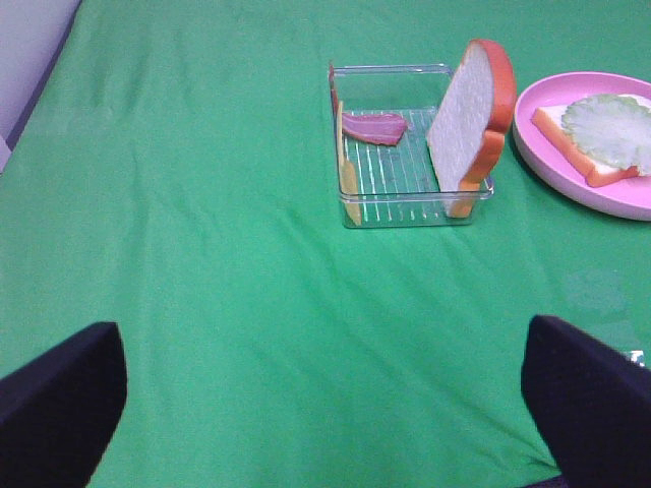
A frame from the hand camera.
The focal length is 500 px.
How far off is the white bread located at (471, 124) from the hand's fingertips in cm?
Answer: 34.3
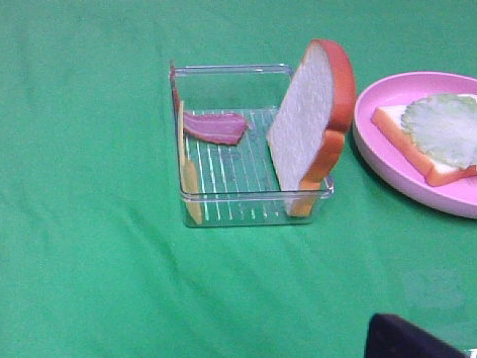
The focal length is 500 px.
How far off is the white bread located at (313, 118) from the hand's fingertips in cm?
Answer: 34.0
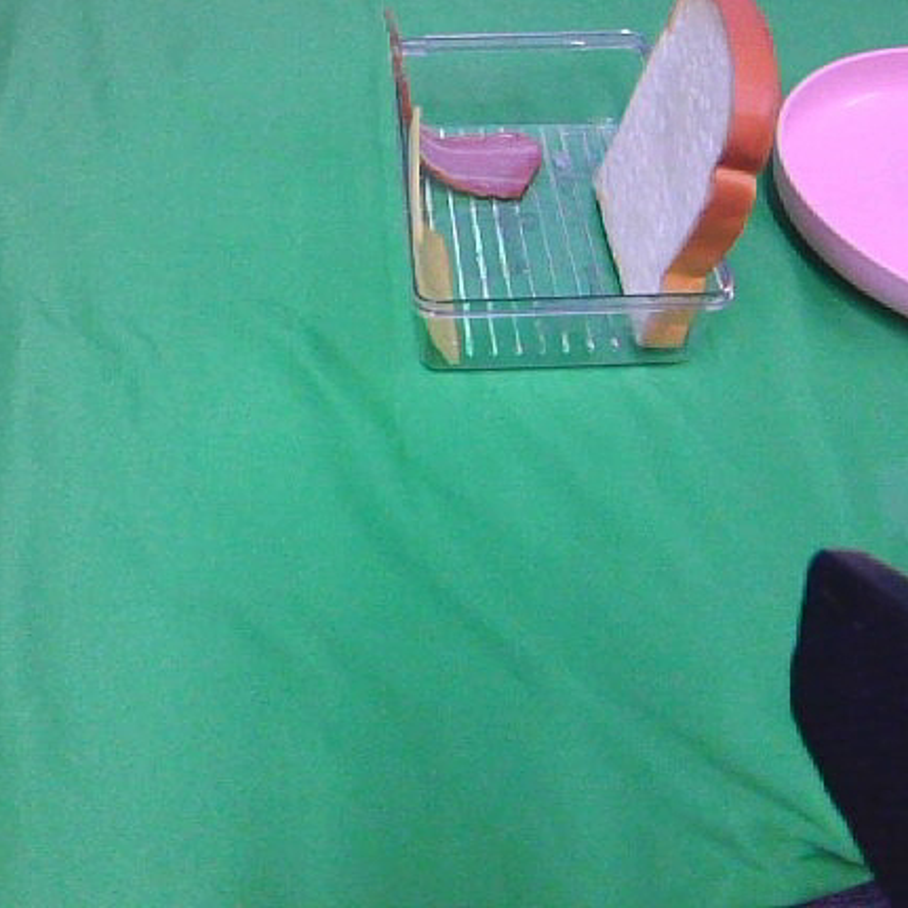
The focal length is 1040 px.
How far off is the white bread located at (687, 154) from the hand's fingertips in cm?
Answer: 34.3
